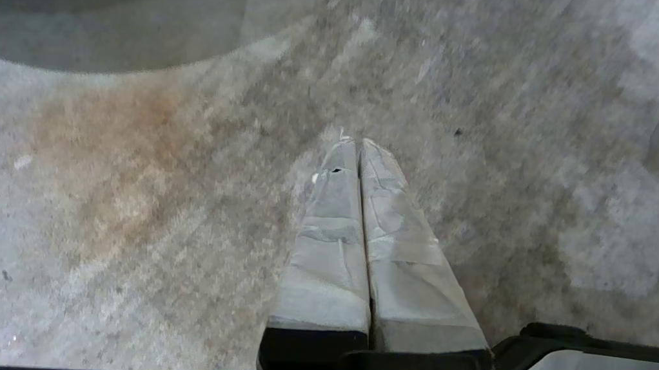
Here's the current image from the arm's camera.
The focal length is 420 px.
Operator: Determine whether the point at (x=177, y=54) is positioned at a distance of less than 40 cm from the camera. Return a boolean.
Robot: false
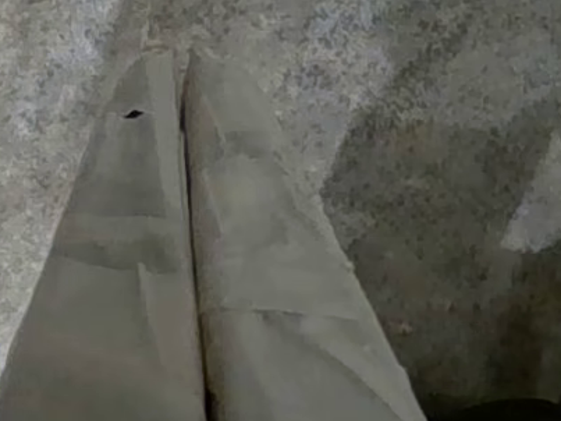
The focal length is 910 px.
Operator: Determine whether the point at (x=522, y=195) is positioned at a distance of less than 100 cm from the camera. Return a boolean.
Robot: true
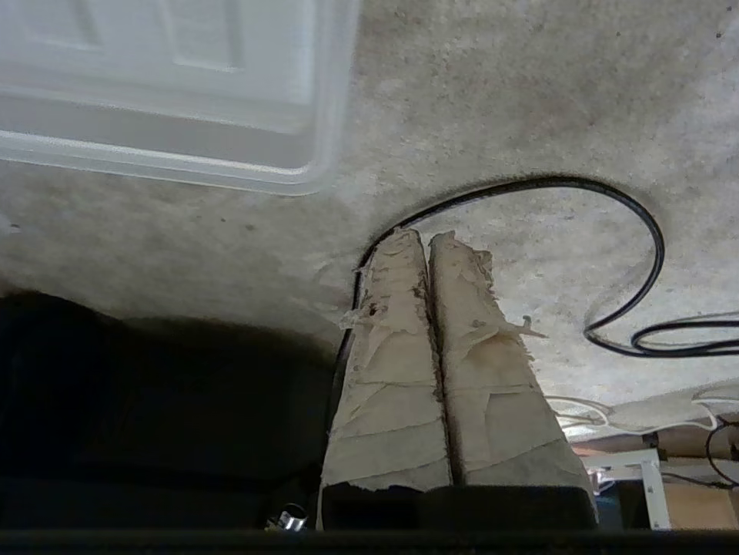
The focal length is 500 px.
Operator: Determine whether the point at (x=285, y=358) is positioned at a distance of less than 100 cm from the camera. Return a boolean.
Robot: true
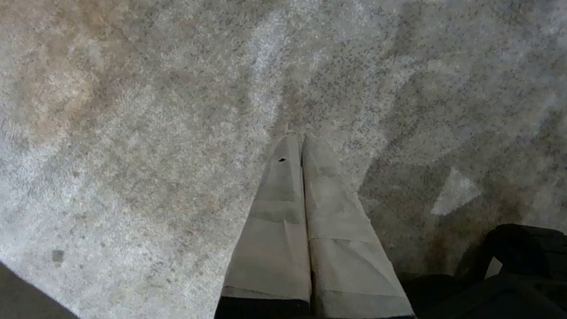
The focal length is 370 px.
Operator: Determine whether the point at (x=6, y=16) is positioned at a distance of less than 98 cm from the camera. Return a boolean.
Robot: true
